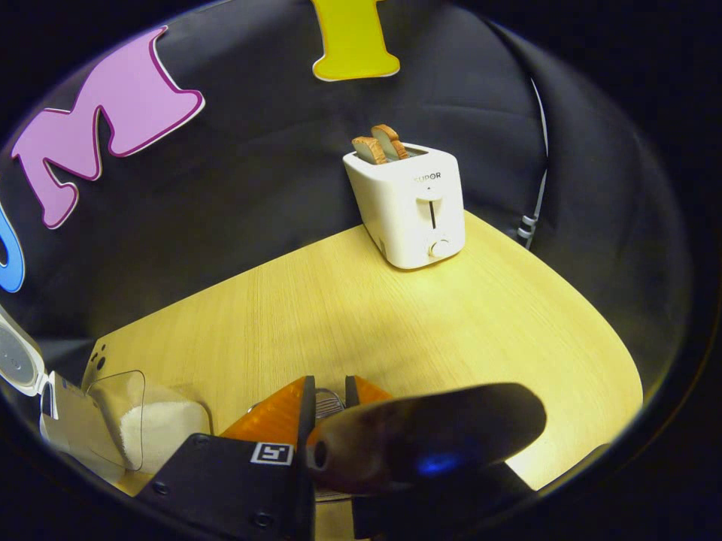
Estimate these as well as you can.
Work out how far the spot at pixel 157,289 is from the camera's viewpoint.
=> That's 37.9 cm.
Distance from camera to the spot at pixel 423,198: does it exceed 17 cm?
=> Yes
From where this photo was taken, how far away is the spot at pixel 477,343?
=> Approximately 23.2 cm.
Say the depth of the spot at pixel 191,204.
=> About 30.2 cm.
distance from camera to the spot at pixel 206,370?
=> Approximately 27.7 cm.
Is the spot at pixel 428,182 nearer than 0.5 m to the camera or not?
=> Yes
